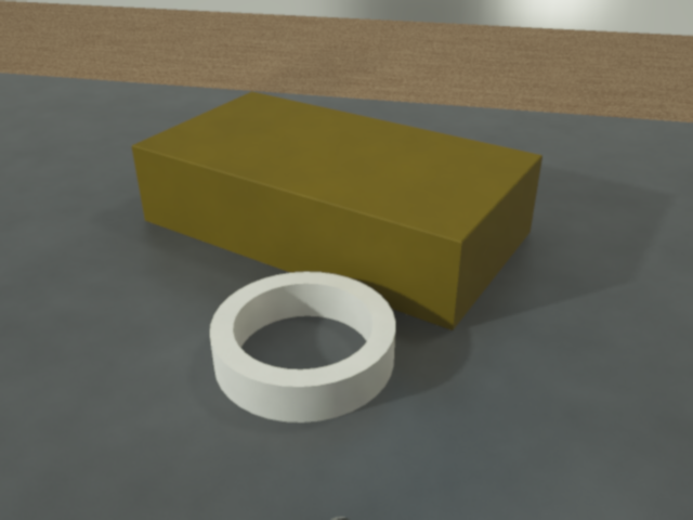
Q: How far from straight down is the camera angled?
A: 57 deg.
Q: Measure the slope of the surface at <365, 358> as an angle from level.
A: 0 deg.
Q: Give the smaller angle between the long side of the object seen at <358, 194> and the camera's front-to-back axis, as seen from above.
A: 58 deg.
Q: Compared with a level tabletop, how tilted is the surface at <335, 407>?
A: 90 deg.
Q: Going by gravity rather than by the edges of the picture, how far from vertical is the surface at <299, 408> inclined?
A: 0 deg.
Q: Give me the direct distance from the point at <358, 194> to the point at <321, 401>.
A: 138 mm.
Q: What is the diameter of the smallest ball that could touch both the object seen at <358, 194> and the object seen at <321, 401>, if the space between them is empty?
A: 14 mm.
